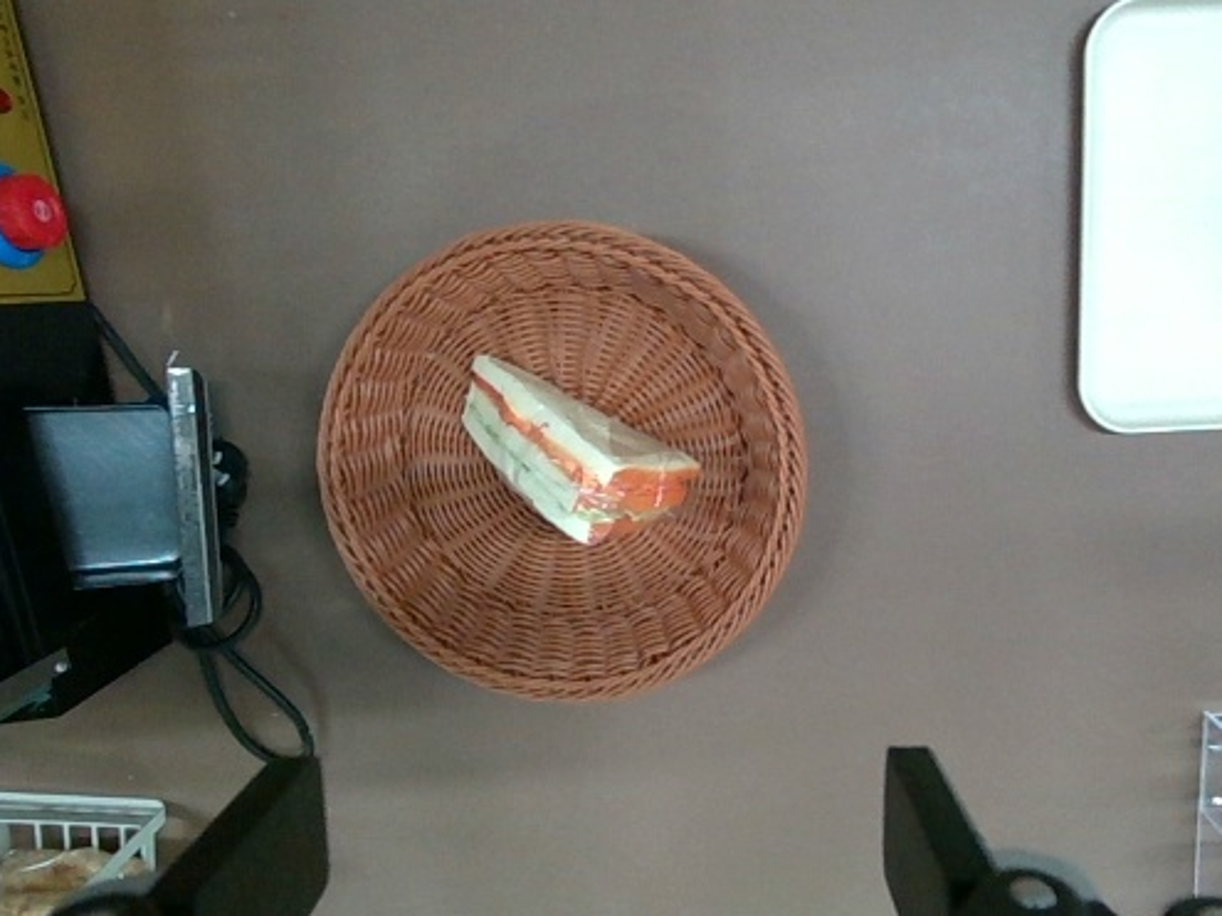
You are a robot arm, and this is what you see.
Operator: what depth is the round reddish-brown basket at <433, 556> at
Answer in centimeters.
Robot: 62.2 centimeters from the camera.
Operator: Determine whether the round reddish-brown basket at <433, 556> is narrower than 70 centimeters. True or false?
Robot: true
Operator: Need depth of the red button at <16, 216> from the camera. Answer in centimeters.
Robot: I'd say 53.3 centimeters.
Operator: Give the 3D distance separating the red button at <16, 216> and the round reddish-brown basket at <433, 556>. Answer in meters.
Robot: I'd say 0.301 meters.
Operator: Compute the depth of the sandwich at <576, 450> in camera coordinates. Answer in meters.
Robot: Around 0.513 meters.
